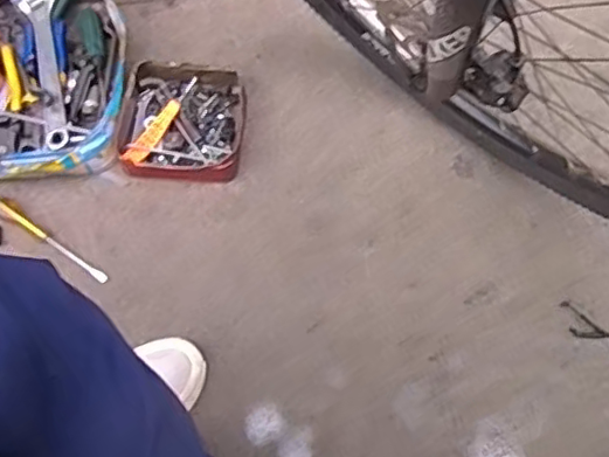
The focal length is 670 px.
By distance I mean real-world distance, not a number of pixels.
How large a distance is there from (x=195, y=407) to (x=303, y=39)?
1.813ft

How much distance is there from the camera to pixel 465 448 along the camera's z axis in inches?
30.55

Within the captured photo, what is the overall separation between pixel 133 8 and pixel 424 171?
20.22 inches

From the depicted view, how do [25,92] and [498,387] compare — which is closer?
[498,387]

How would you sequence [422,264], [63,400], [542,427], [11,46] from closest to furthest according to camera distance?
[63,400]
[542,427]
[422,264]
[11,46]

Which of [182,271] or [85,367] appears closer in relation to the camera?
[85,367]

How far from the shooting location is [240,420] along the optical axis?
0.79 metres

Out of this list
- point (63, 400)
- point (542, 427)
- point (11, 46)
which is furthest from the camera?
point (11, 46)

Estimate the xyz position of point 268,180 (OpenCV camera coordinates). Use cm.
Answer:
(-4.8, -6.6, 90.9)

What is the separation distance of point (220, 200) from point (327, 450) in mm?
347

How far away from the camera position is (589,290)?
84.7 cm

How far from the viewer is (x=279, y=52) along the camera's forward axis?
100.2cm

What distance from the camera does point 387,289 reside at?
2.782ft

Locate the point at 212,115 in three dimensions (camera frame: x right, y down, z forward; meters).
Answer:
(-0.128, -0.160, 0.944)

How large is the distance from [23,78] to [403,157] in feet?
1.75

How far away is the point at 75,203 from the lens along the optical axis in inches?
35.35

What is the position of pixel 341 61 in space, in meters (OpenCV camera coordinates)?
(0.056, -0.248, 0.978)

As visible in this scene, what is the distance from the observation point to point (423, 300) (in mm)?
841

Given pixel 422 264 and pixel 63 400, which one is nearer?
pixel 63 400

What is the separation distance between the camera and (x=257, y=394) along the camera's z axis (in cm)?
79.7

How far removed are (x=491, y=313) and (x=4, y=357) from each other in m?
0.62

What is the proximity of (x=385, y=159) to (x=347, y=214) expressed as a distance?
100mm

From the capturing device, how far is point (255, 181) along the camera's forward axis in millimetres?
909
